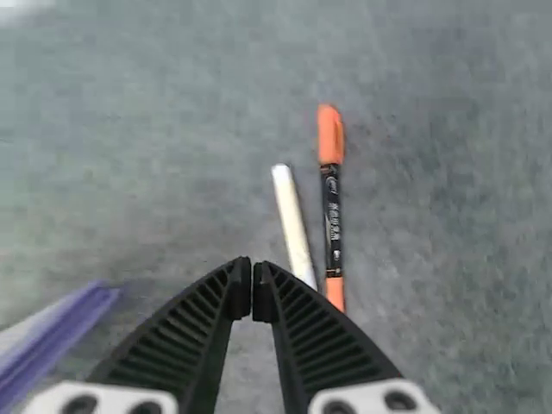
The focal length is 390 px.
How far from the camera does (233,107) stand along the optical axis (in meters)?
0.298

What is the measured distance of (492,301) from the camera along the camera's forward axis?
9.48 inches

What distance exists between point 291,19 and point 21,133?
239 mm

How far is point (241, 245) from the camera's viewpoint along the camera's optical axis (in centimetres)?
27.2

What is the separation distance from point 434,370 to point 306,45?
0.245m

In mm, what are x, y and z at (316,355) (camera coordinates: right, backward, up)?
(7, -88, -34)

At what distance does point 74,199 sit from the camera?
300mm

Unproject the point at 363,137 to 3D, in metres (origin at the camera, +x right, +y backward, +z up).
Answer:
(0.056, -0.277, 0.050)

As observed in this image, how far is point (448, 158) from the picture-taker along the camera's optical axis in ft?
0.869

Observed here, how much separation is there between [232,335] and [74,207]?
0.157m

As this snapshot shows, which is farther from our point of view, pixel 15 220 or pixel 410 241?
pixel 15 220

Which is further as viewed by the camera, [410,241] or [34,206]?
[34,206]

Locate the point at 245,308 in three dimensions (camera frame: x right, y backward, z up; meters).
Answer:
(-0.012, -0.121, -0.031)

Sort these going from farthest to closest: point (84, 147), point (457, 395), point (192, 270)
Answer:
point (84, 147) → point (192, 270) → point (457, 395)

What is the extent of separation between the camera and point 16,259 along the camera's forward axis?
0.970 ft

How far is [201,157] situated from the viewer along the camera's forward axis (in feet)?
0.960

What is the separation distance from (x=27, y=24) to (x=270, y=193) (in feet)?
0.913

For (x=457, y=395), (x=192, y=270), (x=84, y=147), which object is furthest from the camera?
(x=84, y=147)

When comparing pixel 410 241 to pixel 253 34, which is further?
pixel 253 34

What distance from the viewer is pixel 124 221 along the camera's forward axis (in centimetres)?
29.0

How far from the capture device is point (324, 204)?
0.268 m

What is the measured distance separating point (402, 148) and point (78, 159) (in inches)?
9.74

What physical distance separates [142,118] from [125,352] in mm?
257
